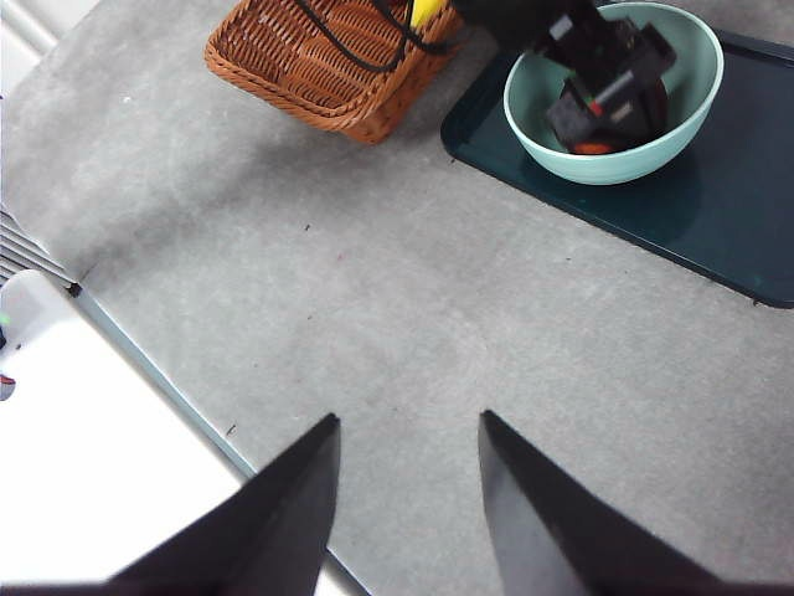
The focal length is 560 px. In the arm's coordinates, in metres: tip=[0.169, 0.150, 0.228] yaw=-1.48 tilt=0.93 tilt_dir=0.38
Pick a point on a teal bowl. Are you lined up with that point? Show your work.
Teal bowl: pixel (692, 81)
Spot straight below the gripper: (545, 535)
Offset right in the picture ≈ 0.118 m
Offset up in the picture ≈ 0.239 m
Picture right, in the arm's axes = (cos(yaw), sin(yaw)) = (cos(-1.48), sin(-1.48)) = (0.091, -0.996)
Picture up, in the arm's axes = (-sin(yaw), cos(yaw)) = (0.996, 0.091)
Move = offset right × picture right + offset up × picture up = 0.118 × (0.091, -0.996) + 0.239 × (0.996, 0.091) = (0.249, -0.096) m
Target = tip + move = (0.169, 0.150) + (0.249, -0.096) = (0.418, 0.054) m
Distance to move = √(0.249² + (-0.096)²) = 0.267 m
Lined up (within 0.02 m)? 0.267 ≥ 0.02, so no
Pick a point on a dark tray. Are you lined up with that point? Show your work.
Dark tray: pixel (715, 211)
Spot straight below the gripper: (545, 535)
Offset right in the picture ≈ 0.118 m
Offset up in the picture ≈ 0.173 m
Picture right, in the arm's axes = (cos(yaw), sin(yaw)) = (cos(-1.48), sin(-1.48)) = (0.091, -0.996)
Picture up, in the arm's axes = (-sin(yaw), cos(yaw)) = (0.996, 0.091)
Move = offset right × picture right + offset up × picture up = 0.118 × (0.091, -0.996) + 0.173 × (0.996, 0.091) = (0.183, -0.102) m
Target = tip + move = (0.169, 0.150) + (0.183, -0.102) = (0.352, 0.048) m
Distance to move = √(0.183² + (-0.102)²) = 0.210 m
Lined up (within 0.02 m)? 0.210 ≥ 0.02, so no
